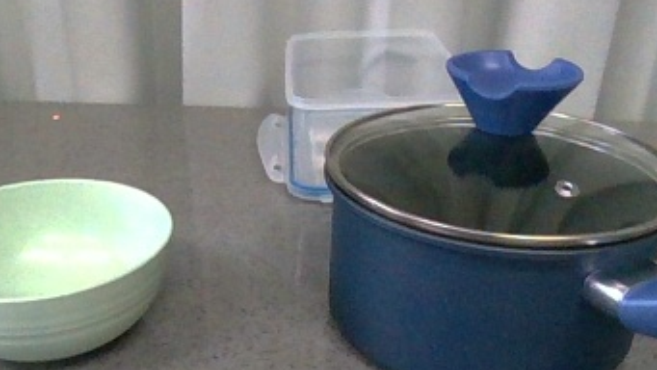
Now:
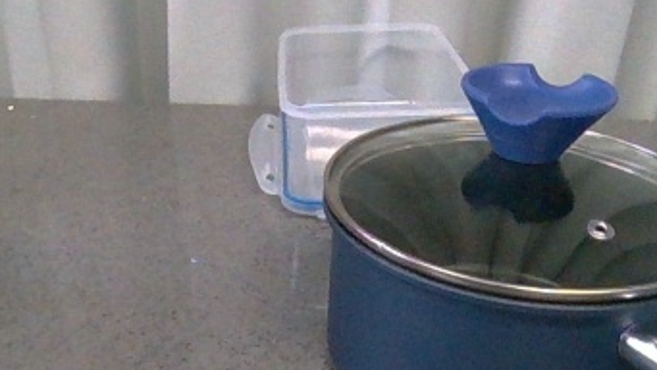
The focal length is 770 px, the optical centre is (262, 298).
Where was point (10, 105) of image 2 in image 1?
[34, 107]
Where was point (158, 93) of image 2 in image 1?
[173, 96]
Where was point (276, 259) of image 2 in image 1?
[282, 238]
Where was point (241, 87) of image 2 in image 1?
[250, 91]
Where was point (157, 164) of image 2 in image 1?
[172, 158]
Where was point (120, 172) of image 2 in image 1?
[138, 165]
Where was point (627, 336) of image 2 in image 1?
[590, 280]
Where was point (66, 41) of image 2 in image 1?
[87, 48]
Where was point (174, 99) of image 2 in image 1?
[187, 101]
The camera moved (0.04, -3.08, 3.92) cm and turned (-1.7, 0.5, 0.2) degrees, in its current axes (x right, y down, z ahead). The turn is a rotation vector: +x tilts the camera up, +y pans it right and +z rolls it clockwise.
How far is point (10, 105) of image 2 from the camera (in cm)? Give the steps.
Same point in image 1: (34, 107)
Lens distortion: small
Without the rotation = (34, 107) rotated by (1.7, -0.5, -0.2) degrees = (24, 83)
Parallax in y = 83 - 105 = -22 px
Pixels from centre = 83 - 298 = -215 px
Depth = (focal length * move down - pixels from centre * move ahead) / parallax = (770 * (-3.08) - (-215) * 3.92) / (-22) = (-2371.6 - (-842.8)) / (-22) = -1528.8 / (-22) = 69.5 cm
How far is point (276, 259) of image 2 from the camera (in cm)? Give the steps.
Same point in image 1: (282, 238)
Lens distortion: small
Without the rotation = (282, 238) rotated by (1.7, -0.5, -0.2) degrees = (275, 215)
Parallax in y = 215 - 259 = -44 px
Pixels from centre = 215 - 298 = -83 px
Depth = (focal length * move down - pixels from centre * move ahead) / parallax = (770 * (-3.08) - (-83) * 3.92) / (-44) = (-2371.6 - (-325.36)) / (-44) = -2046.24 / (-44) = 46.5 cm
